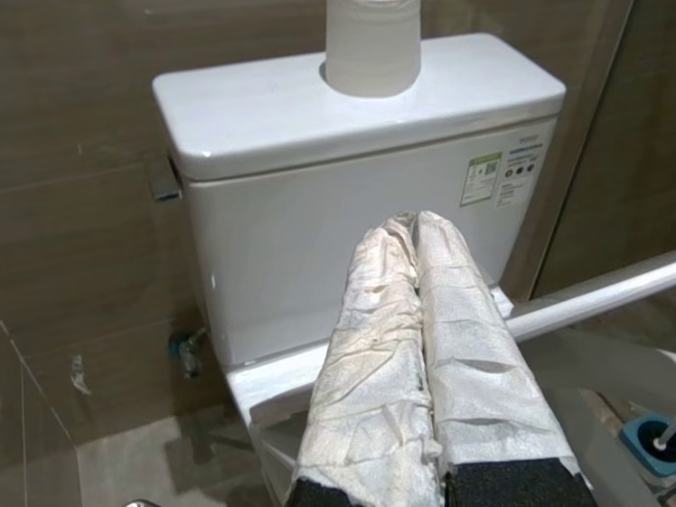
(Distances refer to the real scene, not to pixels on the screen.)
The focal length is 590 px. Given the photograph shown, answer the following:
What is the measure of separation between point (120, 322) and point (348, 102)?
56.5 cm

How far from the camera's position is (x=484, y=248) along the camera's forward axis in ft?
2.489

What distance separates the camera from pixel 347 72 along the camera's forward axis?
0.588 metres

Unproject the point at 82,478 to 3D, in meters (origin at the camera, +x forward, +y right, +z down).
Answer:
(1.063, -0.466, 0.412)

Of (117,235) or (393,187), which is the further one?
(117,235)

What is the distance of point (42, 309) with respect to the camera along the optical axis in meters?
0.866

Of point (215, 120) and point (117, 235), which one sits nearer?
point (215, 120)

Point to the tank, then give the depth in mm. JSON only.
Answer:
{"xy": [316, 225], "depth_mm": 609}

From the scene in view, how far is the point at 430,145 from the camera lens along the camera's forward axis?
0.599 metres

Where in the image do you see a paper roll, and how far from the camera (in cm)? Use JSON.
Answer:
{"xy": [373, 30], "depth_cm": 55.0}

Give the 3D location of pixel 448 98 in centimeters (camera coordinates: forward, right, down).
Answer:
(60.8, 11.5, -16.1)

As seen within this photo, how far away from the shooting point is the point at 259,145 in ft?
1.724

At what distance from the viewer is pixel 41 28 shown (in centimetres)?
61.1

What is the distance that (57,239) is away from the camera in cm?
79.7

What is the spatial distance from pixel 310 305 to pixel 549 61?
1.841ft

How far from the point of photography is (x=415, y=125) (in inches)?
22.67

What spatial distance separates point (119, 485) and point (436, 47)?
91.1cm

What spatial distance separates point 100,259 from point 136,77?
286 millimetres

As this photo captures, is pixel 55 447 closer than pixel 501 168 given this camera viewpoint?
No
